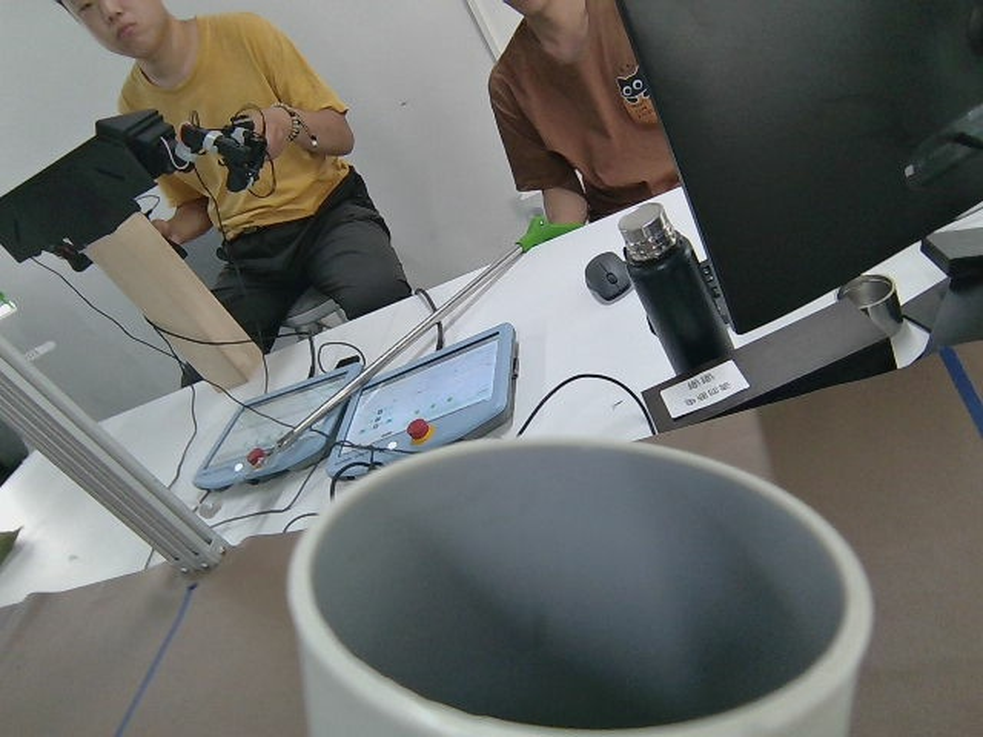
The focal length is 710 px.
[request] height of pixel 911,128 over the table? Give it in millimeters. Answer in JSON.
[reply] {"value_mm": 140}
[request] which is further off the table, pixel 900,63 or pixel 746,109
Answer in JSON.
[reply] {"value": "pixel 746,109"}
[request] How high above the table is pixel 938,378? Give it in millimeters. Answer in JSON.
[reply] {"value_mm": 0}
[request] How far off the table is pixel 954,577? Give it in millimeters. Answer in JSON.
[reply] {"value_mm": 0}
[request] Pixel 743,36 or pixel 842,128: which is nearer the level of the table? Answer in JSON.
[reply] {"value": "pixel 842,128"}
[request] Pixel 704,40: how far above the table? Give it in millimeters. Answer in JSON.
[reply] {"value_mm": 291}
